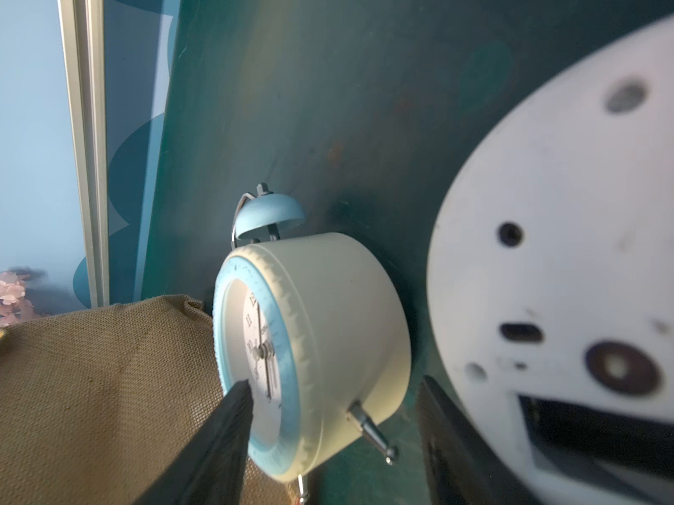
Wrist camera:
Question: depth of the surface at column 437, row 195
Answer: I'd estimate 10.6 cm.

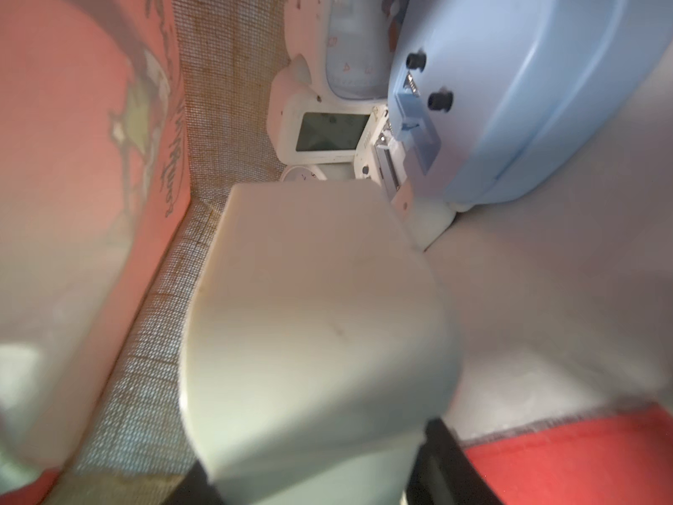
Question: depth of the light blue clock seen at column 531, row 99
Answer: I'd estimate 7.7 cm.

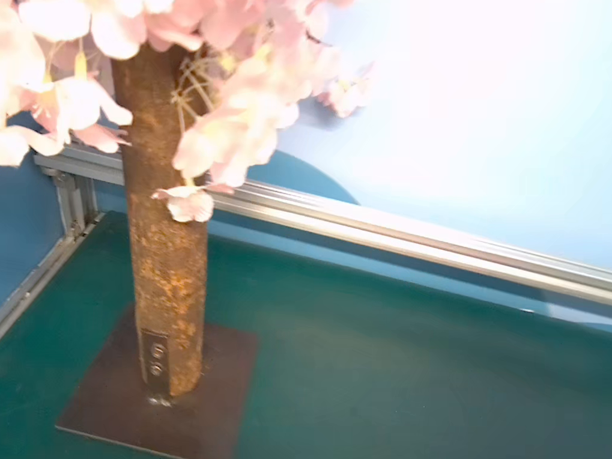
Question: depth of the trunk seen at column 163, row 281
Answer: I'd estimate 24.2 cm.

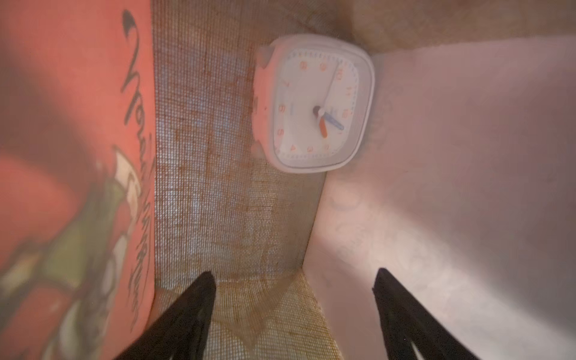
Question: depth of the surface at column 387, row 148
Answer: I'd estimate 16.4 cm.

